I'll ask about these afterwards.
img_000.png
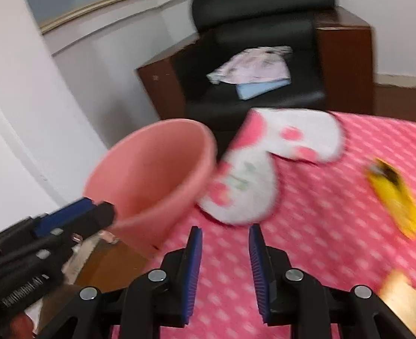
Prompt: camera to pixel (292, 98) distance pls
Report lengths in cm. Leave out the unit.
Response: 68.6

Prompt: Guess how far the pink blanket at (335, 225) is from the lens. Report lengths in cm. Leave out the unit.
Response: 19.1

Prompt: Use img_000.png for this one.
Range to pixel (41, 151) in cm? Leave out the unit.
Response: 69.5

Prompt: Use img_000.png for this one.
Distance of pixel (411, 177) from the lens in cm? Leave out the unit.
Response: 18.2

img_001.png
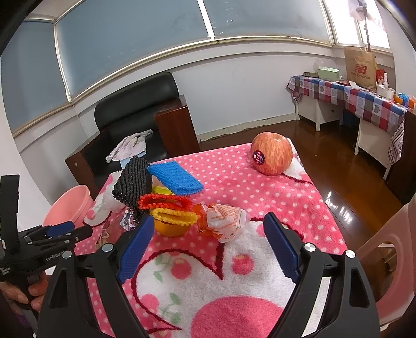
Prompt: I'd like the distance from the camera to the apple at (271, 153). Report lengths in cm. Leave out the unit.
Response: 25.5

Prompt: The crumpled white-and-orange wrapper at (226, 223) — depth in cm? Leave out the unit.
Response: 18.1

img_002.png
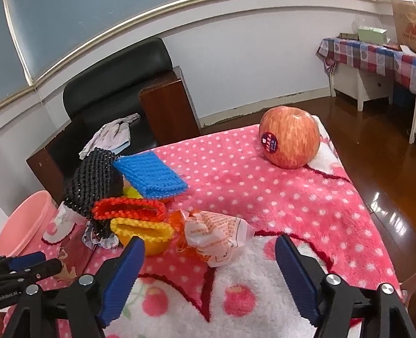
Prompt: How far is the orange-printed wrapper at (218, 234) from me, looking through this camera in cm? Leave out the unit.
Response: 15.9

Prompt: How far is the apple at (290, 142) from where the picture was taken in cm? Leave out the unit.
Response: 22.6

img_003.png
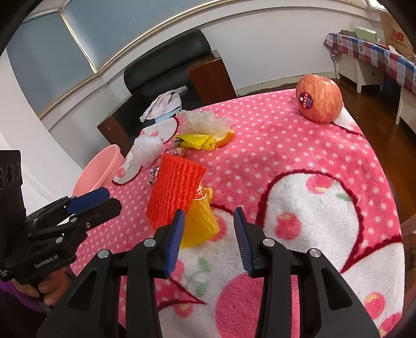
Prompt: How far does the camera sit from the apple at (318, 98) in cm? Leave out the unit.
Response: 17.0

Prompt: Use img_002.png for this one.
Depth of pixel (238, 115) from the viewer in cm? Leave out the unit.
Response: 163.2

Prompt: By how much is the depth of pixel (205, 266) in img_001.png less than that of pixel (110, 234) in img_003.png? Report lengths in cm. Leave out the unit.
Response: 4.9

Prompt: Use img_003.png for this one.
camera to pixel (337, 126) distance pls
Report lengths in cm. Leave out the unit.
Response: 17.8

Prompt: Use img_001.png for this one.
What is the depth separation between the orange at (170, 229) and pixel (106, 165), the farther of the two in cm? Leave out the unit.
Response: 67.8

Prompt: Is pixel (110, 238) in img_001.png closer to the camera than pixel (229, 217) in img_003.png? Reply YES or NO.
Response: NO

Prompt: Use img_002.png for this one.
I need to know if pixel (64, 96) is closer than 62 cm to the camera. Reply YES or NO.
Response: NO

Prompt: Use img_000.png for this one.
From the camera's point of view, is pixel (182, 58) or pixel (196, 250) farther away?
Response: pixel (182, 58)

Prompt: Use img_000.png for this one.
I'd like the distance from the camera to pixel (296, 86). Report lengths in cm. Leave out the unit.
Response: 69.6

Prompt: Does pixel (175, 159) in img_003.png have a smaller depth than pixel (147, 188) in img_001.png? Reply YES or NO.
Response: YES

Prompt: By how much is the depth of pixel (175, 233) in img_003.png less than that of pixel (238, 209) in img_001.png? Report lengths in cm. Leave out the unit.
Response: 10.4

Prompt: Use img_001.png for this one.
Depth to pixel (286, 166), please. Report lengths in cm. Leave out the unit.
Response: 26.9

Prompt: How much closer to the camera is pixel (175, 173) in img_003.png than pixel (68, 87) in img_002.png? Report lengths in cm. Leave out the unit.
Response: 98.9

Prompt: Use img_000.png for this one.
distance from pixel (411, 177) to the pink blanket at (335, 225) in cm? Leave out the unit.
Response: 11.4

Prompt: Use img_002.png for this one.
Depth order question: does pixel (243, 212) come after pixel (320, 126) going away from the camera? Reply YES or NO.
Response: NO

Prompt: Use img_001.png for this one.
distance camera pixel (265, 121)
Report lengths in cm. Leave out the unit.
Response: 164.0

